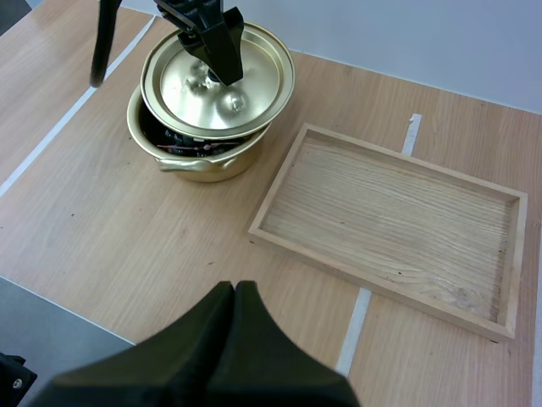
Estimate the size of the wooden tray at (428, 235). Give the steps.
Real size ≈ 26.1 cm
Edge pixels: (278, 173), (520, 271)
Apparent size = √((520 - 278)² + (271 - 173)²) = 261 px
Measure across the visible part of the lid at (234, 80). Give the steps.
Real size ≈ 16.0 cm
Edge pixels: (142, 92), (294, 73)
Apparent size = √((294 - 142)² + (92 - 73)²) = 153 px
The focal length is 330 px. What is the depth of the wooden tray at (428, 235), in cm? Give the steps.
Distance = focal length · real size / apparent size = 330 · 26.1 / 261 = 33.0 cm
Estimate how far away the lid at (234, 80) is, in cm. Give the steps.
Distance = focal length · real size / apparent size = 330 · 16.0 / 153 = 34.5 cm
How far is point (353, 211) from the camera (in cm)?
36.5
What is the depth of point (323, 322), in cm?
32.0
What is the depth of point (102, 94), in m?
0.47
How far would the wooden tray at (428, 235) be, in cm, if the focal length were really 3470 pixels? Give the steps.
Distance = focal length · real size / apparent size = 3470 · 26.1 / 261 = 347.0 cm
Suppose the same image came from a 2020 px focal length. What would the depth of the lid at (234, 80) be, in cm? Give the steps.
Distance = focal length · real size / apparent size = 2020 · 16.0 / 153 = 211.2 cm
